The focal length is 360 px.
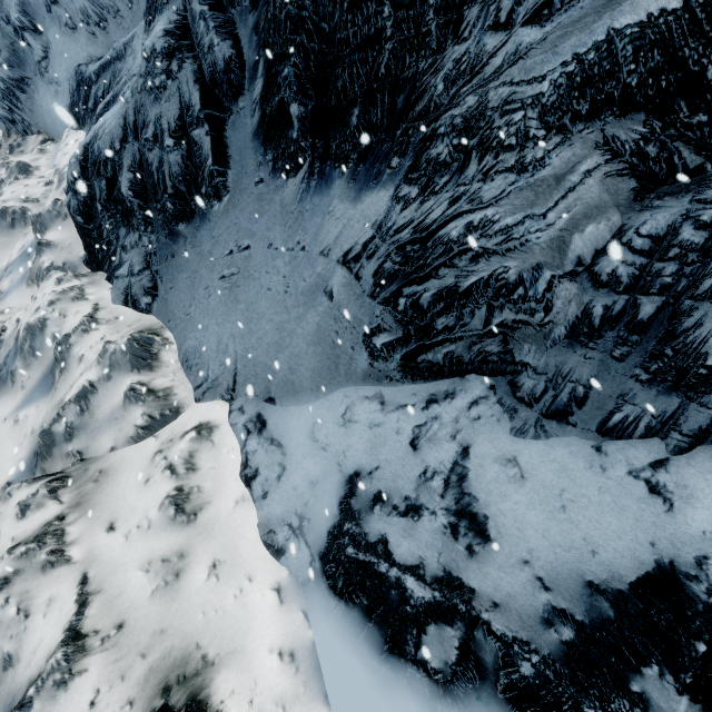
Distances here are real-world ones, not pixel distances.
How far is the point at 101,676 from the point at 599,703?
4.06 m

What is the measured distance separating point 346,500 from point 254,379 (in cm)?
219

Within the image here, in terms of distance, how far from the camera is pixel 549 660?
240 centimetres

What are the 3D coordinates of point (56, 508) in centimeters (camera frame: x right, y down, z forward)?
(-368, 188, 438)

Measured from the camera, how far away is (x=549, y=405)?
3246 millimetres

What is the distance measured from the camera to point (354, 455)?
3.98 m

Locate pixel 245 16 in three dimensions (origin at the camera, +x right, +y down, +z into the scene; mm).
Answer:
(-2093, -6425, 6730)

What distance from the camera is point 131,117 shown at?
735 cm

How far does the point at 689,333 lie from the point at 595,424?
3.16 feet

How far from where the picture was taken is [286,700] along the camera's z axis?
3188 mm

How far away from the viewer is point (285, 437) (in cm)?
453

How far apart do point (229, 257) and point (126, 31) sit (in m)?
16.3

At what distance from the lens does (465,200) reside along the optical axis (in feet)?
11.8

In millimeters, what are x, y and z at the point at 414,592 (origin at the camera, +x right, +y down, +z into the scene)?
(471, 1907, 2871)

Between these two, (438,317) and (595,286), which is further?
(438,317)

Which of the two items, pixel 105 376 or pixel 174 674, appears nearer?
pixel 174 674

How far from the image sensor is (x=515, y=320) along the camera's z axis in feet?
11.1

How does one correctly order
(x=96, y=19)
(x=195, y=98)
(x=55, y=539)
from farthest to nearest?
(x=96, y=19) → (x=195, y=98) → (x=55, y=539)

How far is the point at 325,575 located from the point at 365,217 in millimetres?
4094

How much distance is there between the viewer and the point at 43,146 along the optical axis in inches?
591

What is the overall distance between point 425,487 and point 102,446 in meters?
4.70

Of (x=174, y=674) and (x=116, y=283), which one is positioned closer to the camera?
(x=174, y=674)

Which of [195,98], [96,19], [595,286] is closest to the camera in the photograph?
[595,286]
